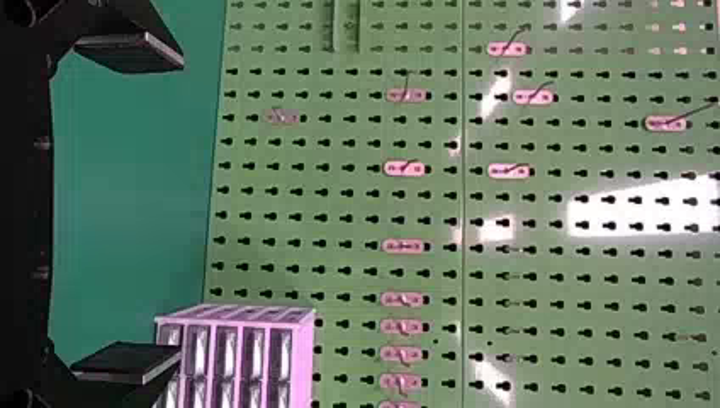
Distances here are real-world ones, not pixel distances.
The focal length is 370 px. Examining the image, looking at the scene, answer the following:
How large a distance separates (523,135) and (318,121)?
1.338 ft

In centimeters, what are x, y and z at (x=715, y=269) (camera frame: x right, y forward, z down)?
(65.9, 67.2, 11.6)

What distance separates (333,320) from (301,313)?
0.078 metres

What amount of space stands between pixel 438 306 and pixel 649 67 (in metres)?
0.631

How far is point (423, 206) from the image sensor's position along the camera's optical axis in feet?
2.337

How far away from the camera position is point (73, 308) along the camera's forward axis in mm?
413

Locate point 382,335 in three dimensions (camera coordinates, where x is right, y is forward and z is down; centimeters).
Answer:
(4.5, 69.0, 24.3)

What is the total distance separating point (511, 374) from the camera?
67.1 cm

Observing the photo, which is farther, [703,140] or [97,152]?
[703,140]

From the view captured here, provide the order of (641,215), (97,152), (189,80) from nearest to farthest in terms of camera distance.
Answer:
(97,152)
(189,80)
(641,215)

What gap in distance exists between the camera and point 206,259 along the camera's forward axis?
721 mm

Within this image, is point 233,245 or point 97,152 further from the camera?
point 233,245

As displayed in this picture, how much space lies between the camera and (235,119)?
752 mm

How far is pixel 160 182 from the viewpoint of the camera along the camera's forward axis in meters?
0.567

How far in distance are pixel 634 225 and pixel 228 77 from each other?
0.867 metres

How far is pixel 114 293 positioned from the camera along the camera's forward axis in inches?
18.72

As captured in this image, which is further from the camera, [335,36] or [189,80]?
[335,36]

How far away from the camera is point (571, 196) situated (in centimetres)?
69.9

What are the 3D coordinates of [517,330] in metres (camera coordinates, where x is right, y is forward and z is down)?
(0.300, 0.691, 0.235)

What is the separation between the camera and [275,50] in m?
0.768

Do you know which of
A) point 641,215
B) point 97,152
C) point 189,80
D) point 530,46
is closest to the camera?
point 97,152

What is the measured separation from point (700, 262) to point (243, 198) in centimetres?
87.5

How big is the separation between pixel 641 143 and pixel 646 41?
0.690ft
